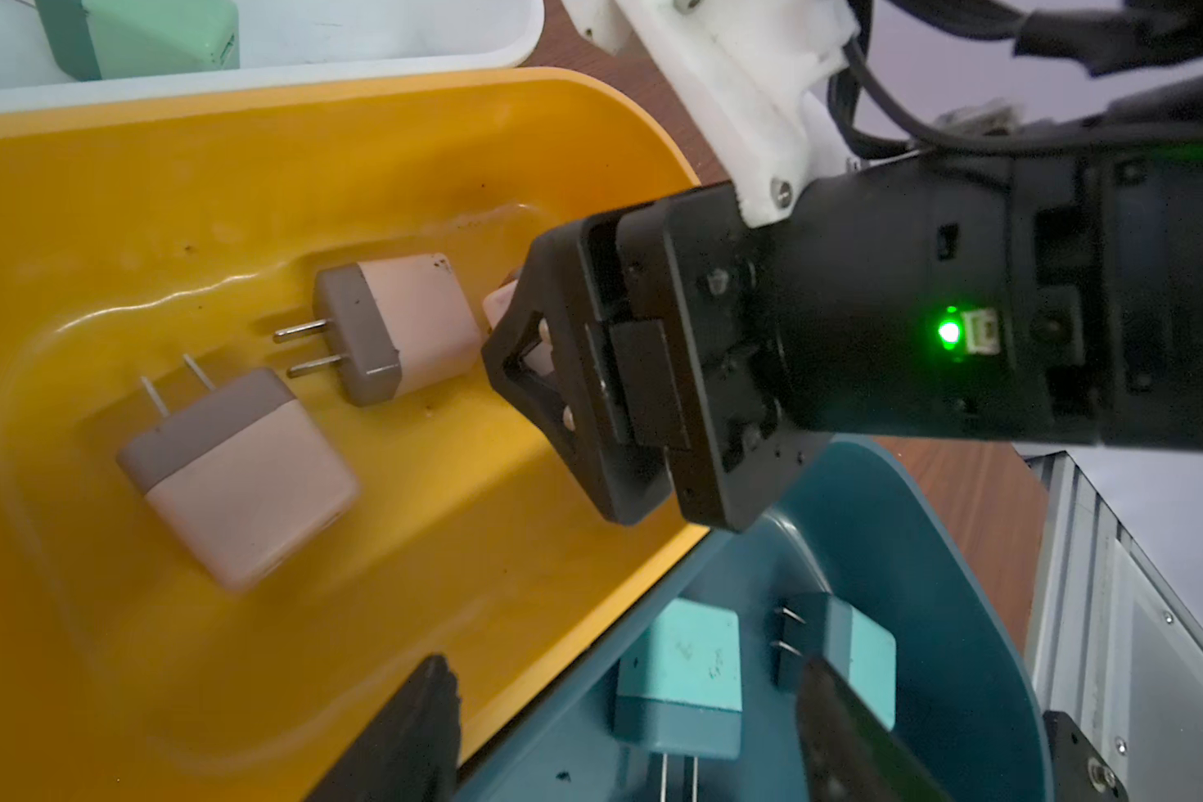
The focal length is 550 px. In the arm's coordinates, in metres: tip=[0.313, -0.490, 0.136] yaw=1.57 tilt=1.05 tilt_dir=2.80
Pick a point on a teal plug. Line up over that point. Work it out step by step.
Teal plug: pixel (827, 629)
Where the gripper would land: (517, 669)
Offset right in the image ~ 0.147 m
Offset up in the image ~ 0.014 m
Image right, in the arm's axes = (cos(yaw), sin(yaw)) = (cos(1.57), sin(1.57)) = (0.001, 1.000)
Image up, in the arm's axes = (-sin(yaw), cos(yaw)) = (-1.000, 0.001)
Move = offset right * image right + offset up * image up = 0.147 * (0.001, 1.000) + 0.014 * (-1.000, 0.001) = (-0.014, 0.147) m
New position = tip + move = (0.313, -0.490) + (-0.014, 0.147) = (0.299, -0.343) m
Length of the move = sqrt((-0.014)**2 + 0.147**2) = 0.148 m
Lined up before the move (within 0.02 m)? 0.148 >= 0.02, so no
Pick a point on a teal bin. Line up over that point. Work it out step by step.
Teal bin: pixel (855, 538)
Where the gripper would land: (517, 669)
Offset right in the image ~ 0.168 m
Offset up in the image ~ 0.049 m
Image right, in the arm's axes = (cos(yaw), sin(yaw)) = (cos(1.57), sin(1.57)) = (0.001, 1.000)
Image up, in the arm's axes = (-sin(yaw), cos(yaw)) = (-1.000, 0.001)
Move = offset right * image right + offset up * image up = 0.168 * (0.001, 1.000) + 0.049 * (-1.000, 0.001) = (-0.049, 0.168) m
New position = tip + move = (0.313, -0.490) + (-0.049, 0.168) = (0.264, -0.322) m
Length of the move = sqrt((-0.049)**2 + 0.168**2) = 0.175 m
Lined up before the move (within 0.02 m)? 0.175 >= 0.02, so no
